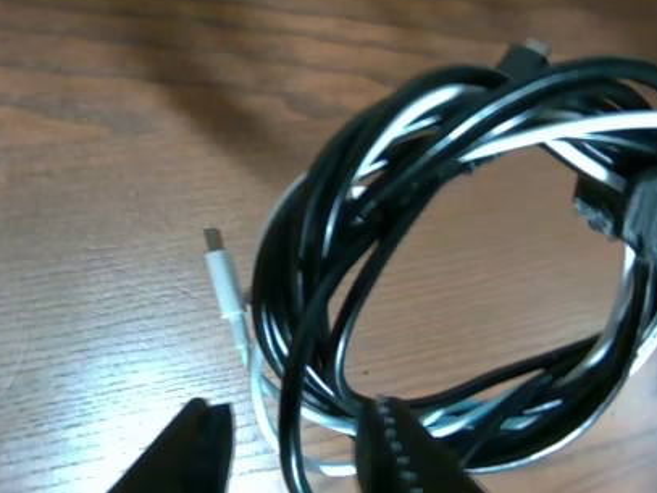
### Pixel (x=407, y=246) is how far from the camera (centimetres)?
28.4 centimetres.

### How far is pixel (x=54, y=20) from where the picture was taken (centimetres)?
19.6 centimetres.

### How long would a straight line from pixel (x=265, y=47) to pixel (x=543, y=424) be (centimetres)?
18.5 centimetres.

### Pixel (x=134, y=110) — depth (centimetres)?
21.4 centimetres.

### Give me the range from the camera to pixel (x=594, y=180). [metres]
0.121 metres.

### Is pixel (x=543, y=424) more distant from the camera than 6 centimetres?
Yep.

